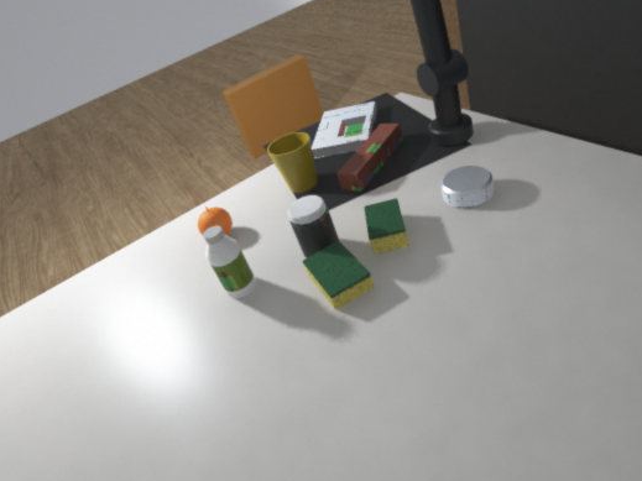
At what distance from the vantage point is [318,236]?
30.85 inches

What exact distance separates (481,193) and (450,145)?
0.212m

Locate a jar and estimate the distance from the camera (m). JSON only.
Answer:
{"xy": [312, 224], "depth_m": 0.771}

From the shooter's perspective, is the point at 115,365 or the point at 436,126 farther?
the point at 436,126

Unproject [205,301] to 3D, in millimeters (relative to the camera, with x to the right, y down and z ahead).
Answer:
(-191, 101, 827)

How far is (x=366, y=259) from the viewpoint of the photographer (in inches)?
30.98

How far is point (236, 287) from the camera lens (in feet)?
2.608

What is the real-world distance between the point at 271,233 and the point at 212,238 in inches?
7.58

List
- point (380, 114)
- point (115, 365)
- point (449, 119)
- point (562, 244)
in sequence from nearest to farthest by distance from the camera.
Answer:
point (562, 244) → point (115, 365) → point (449, 119) → point (380, 114)

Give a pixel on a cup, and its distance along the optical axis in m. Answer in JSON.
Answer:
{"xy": [296, 161], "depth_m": 0.953}

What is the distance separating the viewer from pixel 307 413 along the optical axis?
0.600 meters

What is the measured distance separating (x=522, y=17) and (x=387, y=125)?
1.377 feet

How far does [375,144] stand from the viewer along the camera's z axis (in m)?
0.989

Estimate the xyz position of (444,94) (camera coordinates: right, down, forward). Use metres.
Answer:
(0.235, -0.277, 0.920)

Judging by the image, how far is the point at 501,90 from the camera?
1276 millimetres

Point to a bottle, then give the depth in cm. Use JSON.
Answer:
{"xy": [229, 262], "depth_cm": 76.7}

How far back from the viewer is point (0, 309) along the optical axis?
7.317 ft

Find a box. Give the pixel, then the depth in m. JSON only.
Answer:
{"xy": [370, 157], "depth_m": 0.953}

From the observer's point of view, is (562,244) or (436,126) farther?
(436,126)

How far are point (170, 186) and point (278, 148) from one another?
6.123 feet

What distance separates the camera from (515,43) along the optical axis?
1157 millimetres
